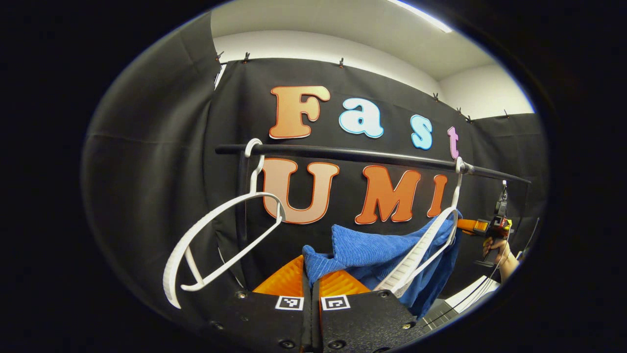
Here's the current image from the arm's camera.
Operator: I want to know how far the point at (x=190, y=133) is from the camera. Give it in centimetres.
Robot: 45.5 centimetres.
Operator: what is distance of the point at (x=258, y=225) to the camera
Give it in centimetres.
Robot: That's 64.4 centimetres.
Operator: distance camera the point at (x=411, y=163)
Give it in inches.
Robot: Approximately 7.0 inches.
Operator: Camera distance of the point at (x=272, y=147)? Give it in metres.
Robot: I'd say 0.203 metres.
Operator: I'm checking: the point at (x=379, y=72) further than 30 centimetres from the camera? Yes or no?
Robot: yes
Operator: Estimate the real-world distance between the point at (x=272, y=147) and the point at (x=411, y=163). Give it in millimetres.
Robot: Close to 188 millimetres.
